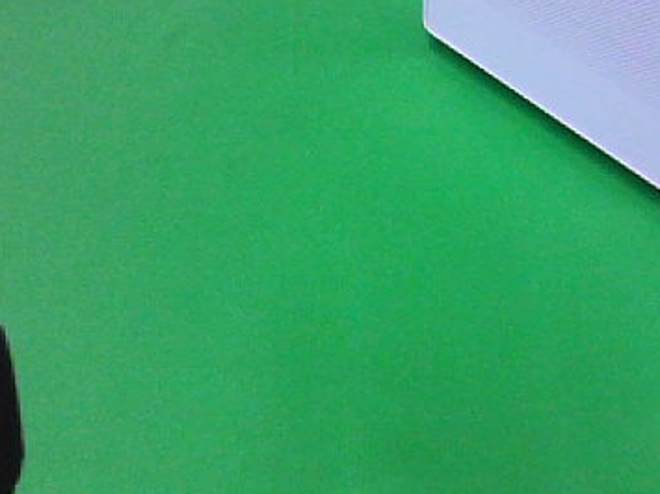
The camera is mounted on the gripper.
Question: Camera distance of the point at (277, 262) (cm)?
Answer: 45.9cm

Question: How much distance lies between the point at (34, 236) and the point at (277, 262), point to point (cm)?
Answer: 12.6cm

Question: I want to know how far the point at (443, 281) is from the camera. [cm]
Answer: 44.5cm

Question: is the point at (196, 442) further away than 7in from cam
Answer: Yep

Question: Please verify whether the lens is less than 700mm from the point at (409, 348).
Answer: Yep

